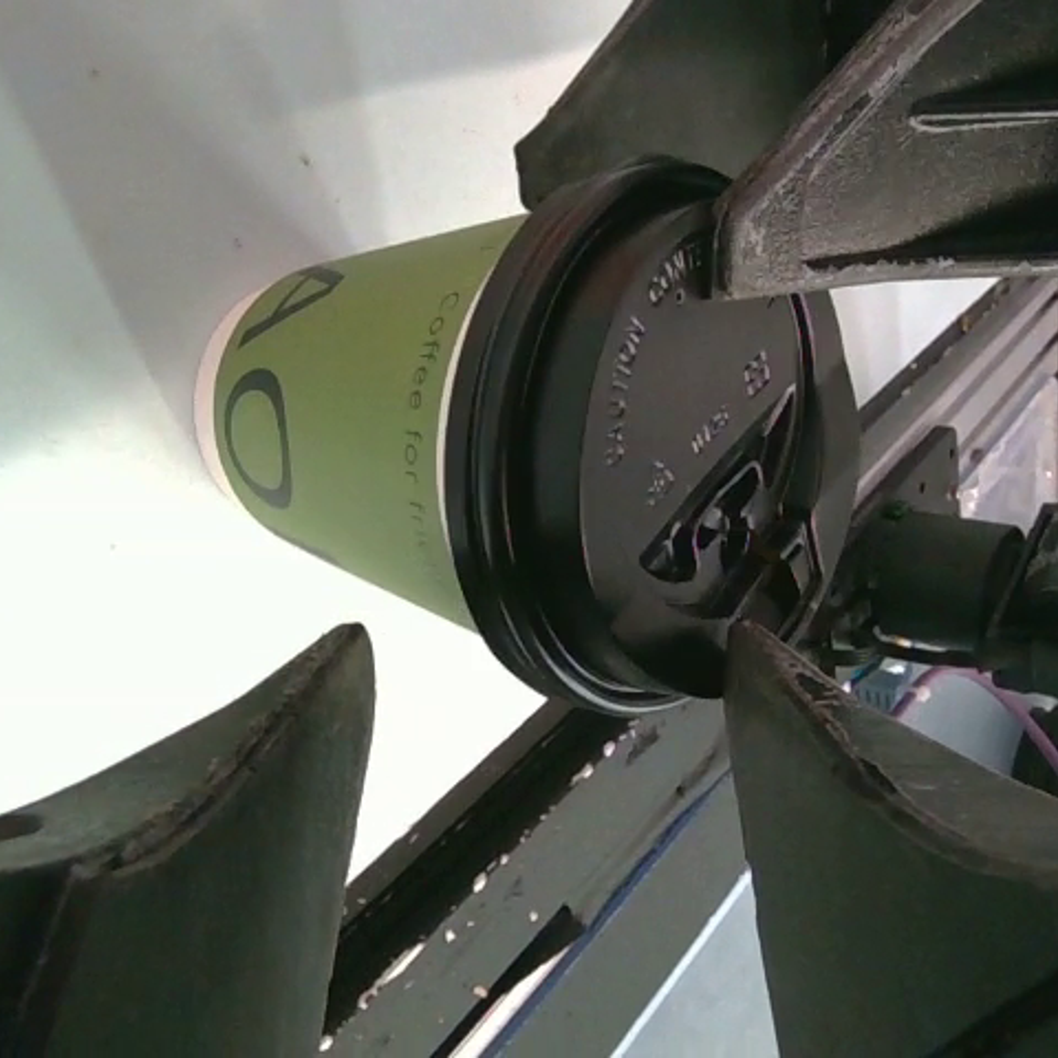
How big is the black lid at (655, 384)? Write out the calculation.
Actual size ≈ 8.2 cm
Opposite edges: (638, 709), (668, 161)
Size in pixels = sqrt((668 - 638)^2 + (709 - 161)^2) = 549 px
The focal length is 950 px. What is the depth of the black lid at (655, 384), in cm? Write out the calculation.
Depth = focal length * actual size / size in pixels = 950 * 8.2 / 549 = 14.2 cm
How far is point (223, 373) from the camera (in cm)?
19.9
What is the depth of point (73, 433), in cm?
18.8
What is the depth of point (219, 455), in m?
0.202
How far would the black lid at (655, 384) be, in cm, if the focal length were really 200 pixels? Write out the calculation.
Depth = focal length * actual size / size in pixels = 200 * 8.2 / 549 = 3.0 cm
